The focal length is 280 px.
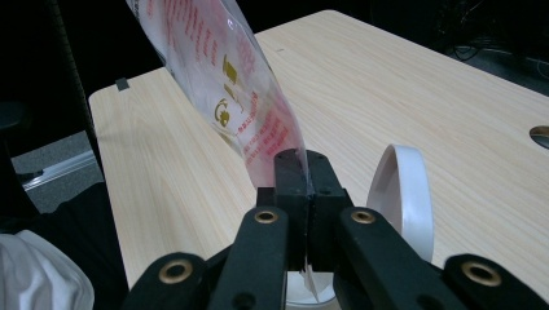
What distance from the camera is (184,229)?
319mm

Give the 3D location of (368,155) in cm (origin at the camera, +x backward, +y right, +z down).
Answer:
(-36.6, 12.3, 0.1)

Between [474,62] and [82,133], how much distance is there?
2.113 metres

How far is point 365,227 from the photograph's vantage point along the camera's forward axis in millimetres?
68

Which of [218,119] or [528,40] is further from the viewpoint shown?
[528,40]

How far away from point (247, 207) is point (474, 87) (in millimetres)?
402

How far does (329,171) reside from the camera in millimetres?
98

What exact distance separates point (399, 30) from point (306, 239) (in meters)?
1.703

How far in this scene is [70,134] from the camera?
1.269 metres

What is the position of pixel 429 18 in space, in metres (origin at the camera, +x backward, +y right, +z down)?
(-1.408, 0.782, -0.687)

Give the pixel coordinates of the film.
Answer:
[225, 83]

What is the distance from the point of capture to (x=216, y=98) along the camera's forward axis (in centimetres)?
15.0

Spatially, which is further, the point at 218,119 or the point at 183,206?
the point at 183,206

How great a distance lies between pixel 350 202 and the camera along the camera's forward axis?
0.278ft

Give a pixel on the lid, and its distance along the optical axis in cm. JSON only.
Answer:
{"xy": [402, 194], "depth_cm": 11.6}

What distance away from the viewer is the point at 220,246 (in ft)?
0.988

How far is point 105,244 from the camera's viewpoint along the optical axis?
40.2cm

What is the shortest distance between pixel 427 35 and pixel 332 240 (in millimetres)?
1717
